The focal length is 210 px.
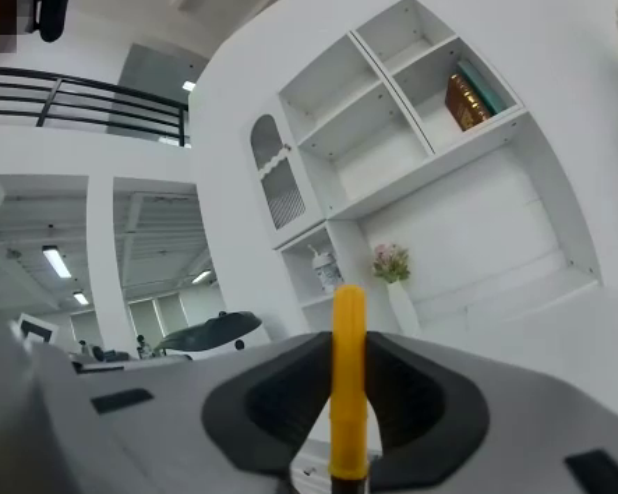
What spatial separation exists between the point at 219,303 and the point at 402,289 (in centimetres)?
682.7

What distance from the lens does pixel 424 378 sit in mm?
60

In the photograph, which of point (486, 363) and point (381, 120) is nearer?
point (486, 363)

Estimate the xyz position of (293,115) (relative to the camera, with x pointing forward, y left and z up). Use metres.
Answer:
(0.857, 0.087, 0.593)

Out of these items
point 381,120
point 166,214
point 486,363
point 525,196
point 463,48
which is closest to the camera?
point 486,363

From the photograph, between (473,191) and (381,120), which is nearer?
(473,191)

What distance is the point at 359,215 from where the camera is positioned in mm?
828

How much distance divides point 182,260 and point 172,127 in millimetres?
3326

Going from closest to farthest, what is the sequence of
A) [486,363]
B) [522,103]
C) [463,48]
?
[486,363] → [522,103] → [463,48]

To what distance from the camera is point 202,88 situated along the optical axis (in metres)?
1.989

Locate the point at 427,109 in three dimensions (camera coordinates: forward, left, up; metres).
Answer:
(0.652, -0.460, 0.554)

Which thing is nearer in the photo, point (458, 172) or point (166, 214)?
point (458, 172)

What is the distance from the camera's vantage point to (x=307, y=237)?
0.817m

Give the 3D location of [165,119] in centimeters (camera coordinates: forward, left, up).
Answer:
(221.9, 189.2, 154.6)

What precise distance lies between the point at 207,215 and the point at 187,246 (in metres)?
2.758

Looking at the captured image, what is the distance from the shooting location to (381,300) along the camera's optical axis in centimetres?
78.0

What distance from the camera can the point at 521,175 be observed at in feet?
1.562

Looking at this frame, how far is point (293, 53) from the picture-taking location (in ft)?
3.460

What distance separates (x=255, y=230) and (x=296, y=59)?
114.0 cm

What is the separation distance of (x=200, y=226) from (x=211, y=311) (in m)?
3.963

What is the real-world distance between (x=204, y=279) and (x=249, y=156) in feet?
21.288

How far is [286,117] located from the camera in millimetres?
805

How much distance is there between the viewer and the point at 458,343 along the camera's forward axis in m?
0.471
